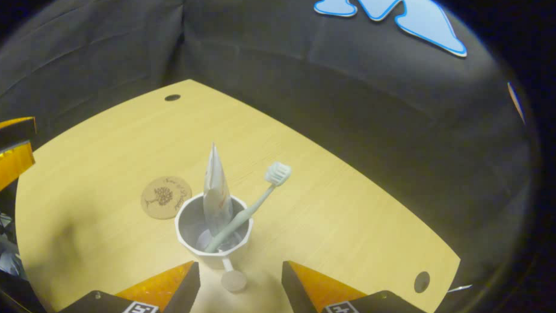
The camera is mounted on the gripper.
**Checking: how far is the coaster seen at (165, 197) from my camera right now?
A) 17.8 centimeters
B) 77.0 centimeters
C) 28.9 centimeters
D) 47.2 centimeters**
C

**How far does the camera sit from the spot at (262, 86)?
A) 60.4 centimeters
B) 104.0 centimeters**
A

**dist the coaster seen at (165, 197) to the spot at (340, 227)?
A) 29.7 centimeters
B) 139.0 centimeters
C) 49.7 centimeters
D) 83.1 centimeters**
A

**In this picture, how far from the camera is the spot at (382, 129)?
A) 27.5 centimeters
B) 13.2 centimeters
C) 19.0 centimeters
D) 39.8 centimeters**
D

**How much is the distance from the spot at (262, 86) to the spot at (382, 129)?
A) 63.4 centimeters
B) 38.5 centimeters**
B

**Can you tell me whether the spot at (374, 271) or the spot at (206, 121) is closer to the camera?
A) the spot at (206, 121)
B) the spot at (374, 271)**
B

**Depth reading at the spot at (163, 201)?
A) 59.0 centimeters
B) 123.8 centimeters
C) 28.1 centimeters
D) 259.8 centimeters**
C

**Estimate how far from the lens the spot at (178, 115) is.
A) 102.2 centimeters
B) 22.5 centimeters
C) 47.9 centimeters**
C

